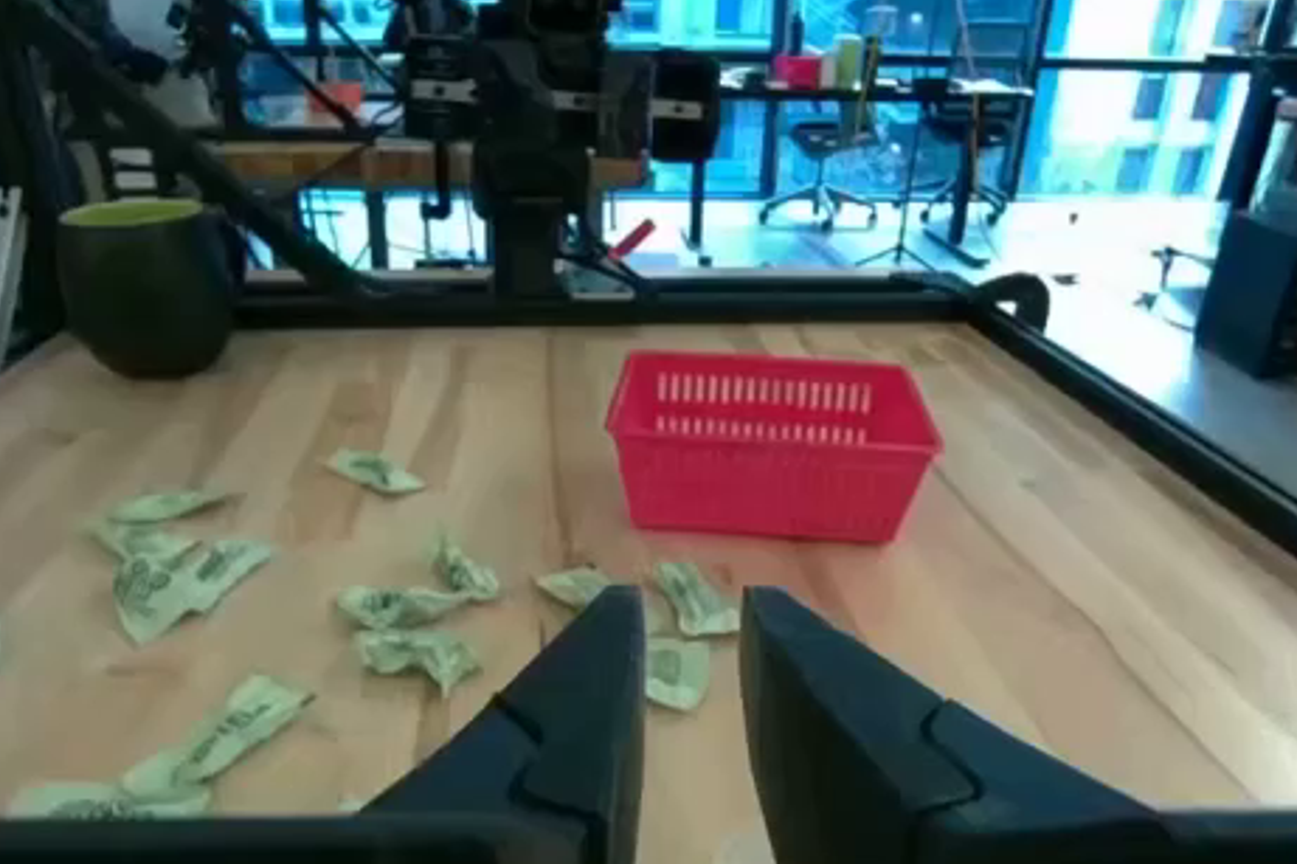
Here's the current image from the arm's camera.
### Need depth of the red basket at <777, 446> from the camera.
40.5 cm

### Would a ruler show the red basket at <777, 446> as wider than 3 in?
Yes

